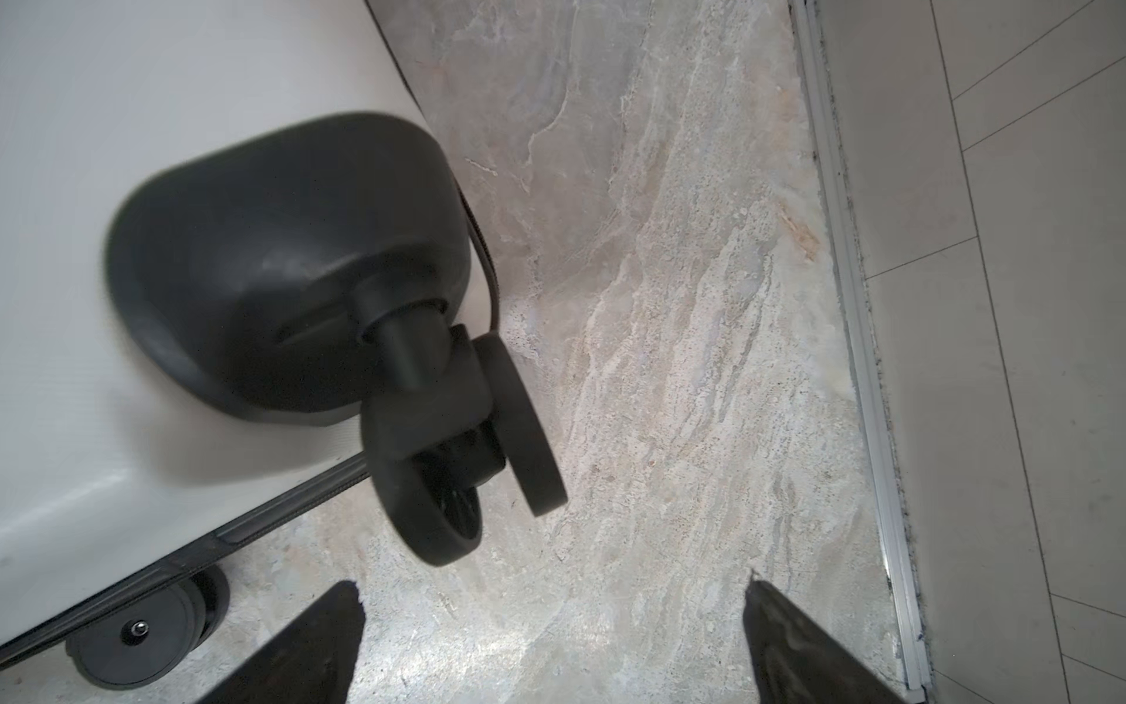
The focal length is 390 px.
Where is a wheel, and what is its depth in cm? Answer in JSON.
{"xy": [514, 419], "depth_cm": 10.1}
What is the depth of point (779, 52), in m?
0.34
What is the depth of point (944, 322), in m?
0.31
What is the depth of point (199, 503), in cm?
9.7
